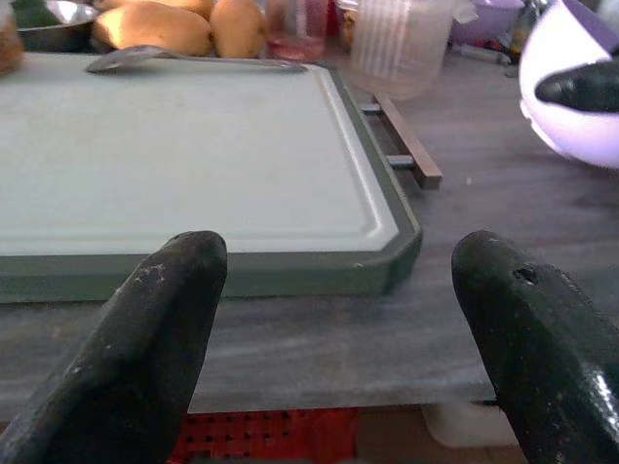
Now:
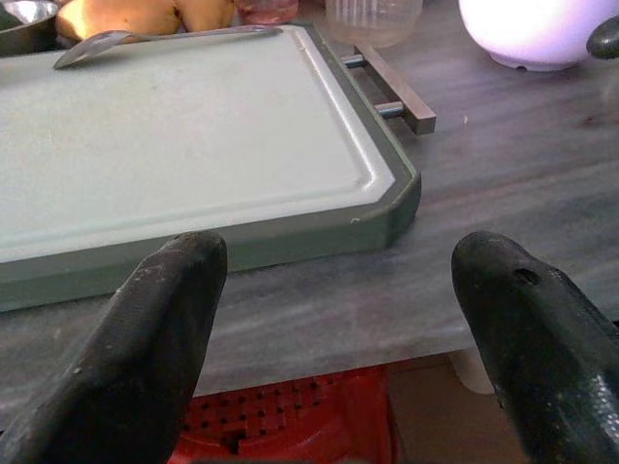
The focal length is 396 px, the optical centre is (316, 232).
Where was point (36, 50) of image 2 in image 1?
[70, 50]
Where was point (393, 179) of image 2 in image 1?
[397, 231]
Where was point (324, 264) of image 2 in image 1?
[321, 302]
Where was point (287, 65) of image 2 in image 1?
[308, 104]
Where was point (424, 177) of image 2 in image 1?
[425, 232]
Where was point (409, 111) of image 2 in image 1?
[418, 166]
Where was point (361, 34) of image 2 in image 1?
[380, 84]
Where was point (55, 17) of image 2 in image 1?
[93, 22]
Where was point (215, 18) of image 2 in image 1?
[246, 47]
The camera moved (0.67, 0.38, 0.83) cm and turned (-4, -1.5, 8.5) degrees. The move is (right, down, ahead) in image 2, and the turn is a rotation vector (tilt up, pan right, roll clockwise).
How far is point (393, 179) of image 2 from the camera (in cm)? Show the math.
Match in image 1: (397, 231)
Lens distortion: small
With the camera's turn undone = (397, 231) rotated by (4, 1.5, -8.5) degrees = (405, 190)
Disparity in x = 405 - 393 = 12 px
Pixels from centre = 405 - 316 = 89 px
Depth = (focal length * move right - pixels from centre * move ahead) / disparity = (396 * 0.67 - 89 * 0.83) / 12 = (265.32 - 73.87) / 12 = 191.45 / 12 = 16.0 cm
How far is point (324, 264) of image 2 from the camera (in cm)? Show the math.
Match in image 1: (321, 302)
Lens distortion: small
With the camera's turn undone = (321, 302) rotated by (4, 1.5, -8.5) degrees = (339, 272)
Disparity in x = 339 - 324 = 15 px
Pixels from centre = 339 - 316 = 23 px
Depth = (focal length * move right - pixels from centre * move ahead) / disparity = (396 * 0.67 - 23 * 0.83) / 15 = (265.32 - 19.09) / 15 = 246.23 / 15 = 16.4 cm
